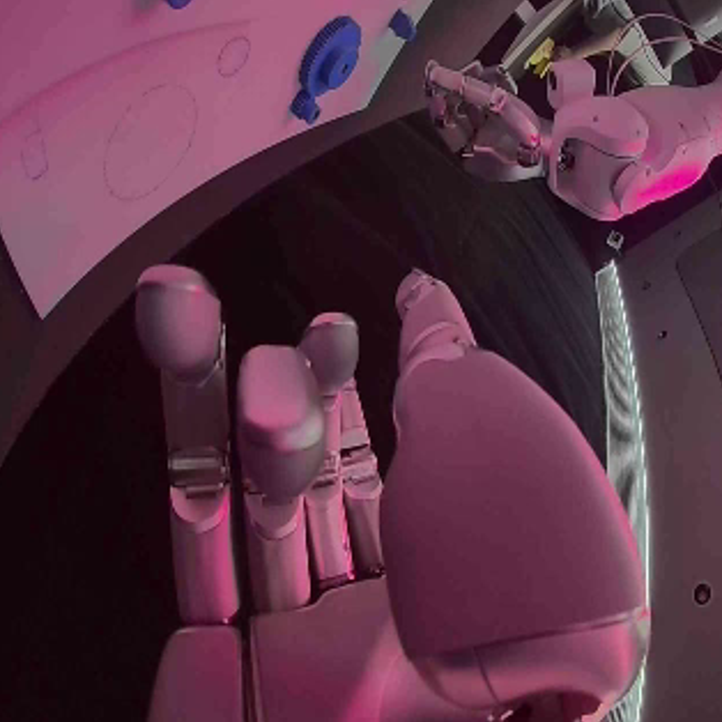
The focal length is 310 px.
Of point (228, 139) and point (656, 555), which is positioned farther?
point (656, 555)

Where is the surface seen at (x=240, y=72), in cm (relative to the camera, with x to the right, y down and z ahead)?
(-8.3, -15.0, 16.5)

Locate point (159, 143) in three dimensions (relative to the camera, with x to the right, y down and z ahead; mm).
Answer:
(-123, -104, 152)

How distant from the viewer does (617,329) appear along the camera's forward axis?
1.560m

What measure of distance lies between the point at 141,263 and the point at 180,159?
0.263ft

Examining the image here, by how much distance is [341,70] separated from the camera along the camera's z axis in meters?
0.223

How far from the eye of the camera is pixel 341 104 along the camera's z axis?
1.040 feet

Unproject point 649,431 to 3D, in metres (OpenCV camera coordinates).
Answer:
(1.389, 0.248, 1.056)

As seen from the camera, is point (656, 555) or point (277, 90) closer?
point (277, 90)

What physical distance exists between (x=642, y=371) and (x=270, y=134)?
1917mm

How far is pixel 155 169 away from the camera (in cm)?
16.2

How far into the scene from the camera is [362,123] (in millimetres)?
416

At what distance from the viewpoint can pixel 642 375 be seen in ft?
4.073

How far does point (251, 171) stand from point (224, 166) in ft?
0.194

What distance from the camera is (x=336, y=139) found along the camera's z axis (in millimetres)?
391

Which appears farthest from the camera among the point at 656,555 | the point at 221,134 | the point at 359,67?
the point at 656,555

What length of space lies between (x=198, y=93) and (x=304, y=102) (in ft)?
0.366

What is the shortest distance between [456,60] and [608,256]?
2245 mm

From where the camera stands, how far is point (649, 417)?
3.568 ft

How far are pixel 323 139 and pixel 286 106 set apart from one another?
0.429ft

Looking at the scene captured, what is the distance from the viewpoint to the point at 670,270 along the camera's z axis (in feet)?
4.387

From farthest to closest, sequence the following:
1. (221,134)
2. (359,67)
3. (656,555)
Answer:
1. (656,555)
2. (359,67)
3. (221,134)
